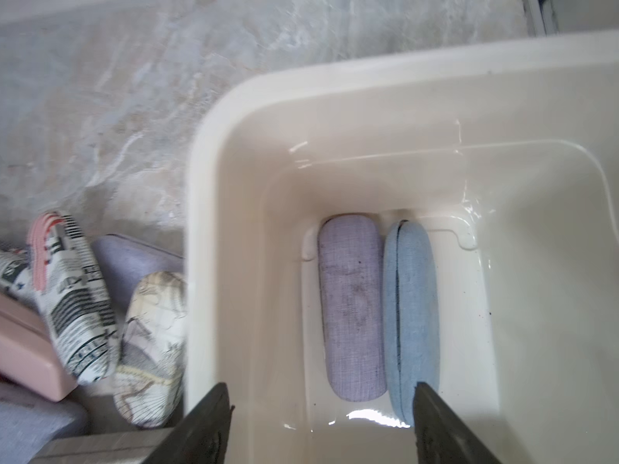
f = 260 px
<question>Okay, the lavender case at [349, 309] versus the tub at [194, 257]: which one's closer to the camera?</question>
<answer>The tub.</answer>
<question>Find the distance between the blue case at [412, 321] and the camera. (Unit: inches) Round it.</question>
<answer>8 inches.</answer>
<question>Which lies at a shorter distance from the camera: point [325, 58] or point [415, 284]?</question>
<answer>Point [415, 284].</answer>
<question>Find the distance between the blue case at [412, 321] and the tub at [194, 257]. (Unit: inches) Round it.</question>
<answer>7 inches.</answer>
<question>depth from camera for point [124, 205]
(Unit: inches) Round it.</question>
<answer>12 inches.</answer>
